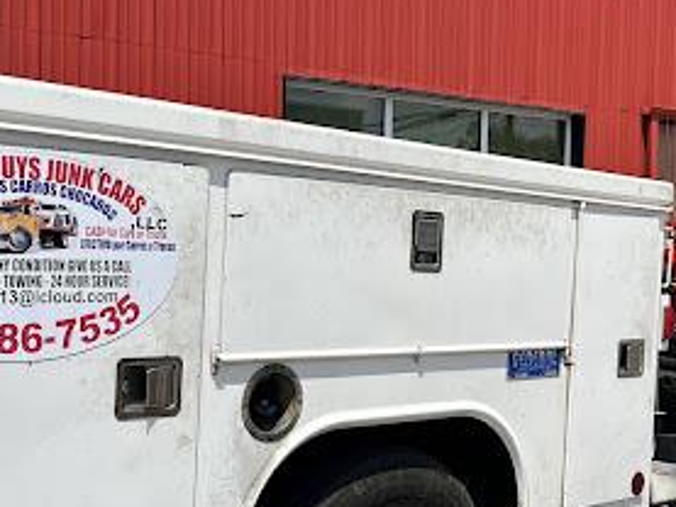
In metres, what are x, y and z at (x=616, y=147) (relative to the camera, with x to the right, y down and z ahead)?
(2.51, -0.96, 11.45)

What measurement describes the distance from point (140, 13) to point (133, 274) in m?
5.67

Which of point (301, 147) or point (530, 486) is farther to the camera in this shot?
point (530, 486)

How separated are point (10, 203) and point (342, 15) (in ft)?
22.4

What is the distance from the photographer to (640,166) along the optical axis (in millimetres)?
11676

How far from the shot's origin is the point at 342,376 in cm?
349

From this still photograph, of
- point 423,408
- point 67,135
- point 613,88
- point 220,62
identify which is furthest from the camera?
point 613,88

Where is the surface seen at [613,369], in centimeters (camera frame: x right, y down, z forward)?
(94, 39, 429)

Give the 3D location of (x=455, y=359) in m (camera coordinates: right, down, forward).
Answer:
(0.34, 0.31, 3.77)

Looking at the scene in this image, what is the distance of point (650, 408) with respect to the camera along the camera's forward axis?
448cm

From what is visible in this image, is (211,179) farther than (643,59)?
No

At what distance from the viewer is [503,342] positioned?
3.91 metres

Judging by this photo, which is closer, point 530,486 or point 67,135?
point 67,135

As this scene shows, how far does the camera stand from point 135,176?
3.06m

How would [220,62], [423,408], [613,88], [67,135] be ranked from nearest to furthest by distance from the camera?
[67,135], [423,408], [220,62], [613,88]

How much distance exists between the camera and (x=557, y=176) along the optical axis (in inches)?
159

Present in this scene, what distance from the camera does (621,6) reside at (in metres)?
11.3

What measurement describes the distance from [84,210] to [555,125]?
339 inches

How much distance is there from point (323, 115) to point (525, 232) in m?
5.72

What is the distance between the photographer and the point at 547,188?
4004 millimetres

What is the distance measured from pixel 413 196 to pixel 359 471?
2.57 feet

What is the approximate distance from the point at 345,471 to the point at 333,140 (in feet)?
2.96

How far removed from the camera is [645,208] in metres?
4.41
